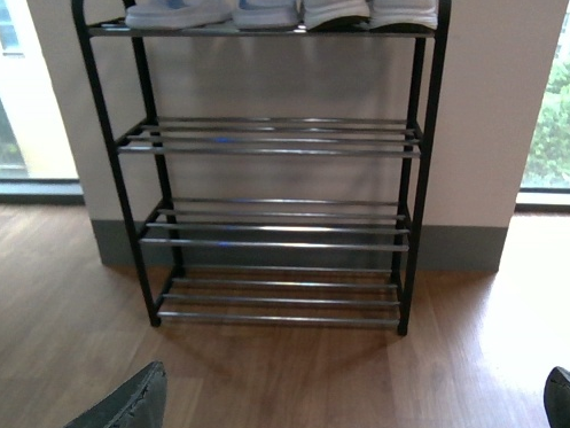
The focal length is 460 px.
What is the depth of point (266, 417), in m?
0.732
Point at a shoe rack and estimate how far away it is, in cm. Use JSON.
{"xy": [345, 294], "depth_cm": 101.0}
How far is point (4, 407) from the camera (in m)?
0.740
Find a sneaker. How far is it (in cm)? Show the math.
Pixel: (174, 13)
Endpoints: (126, 12), (231, 12)
Apparent span = 231 - 126 = 105 px
True span ≈ 14.1 cm
Distance from the camera = focal length * true span / apparent span = 460 * 14.1 / 105 = 61.8 cm
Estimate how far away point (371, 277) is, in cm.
107.3
